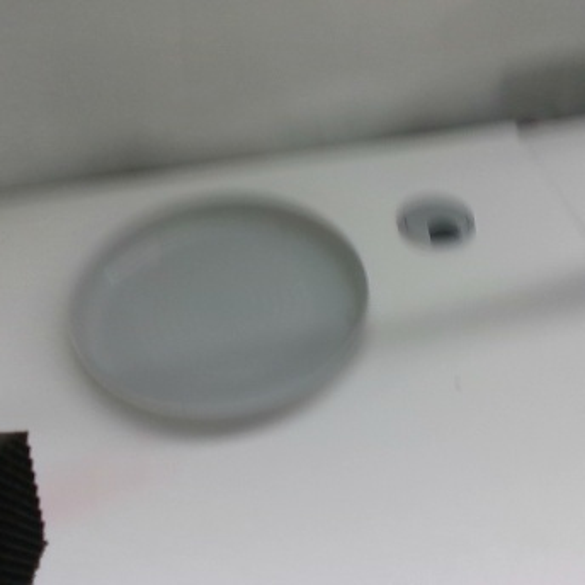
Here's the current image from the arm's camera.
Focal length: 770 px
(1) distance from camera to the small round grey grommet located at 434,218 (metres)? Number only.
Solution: 0.554
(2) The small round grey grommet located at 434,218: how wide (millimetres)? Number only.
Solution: 54
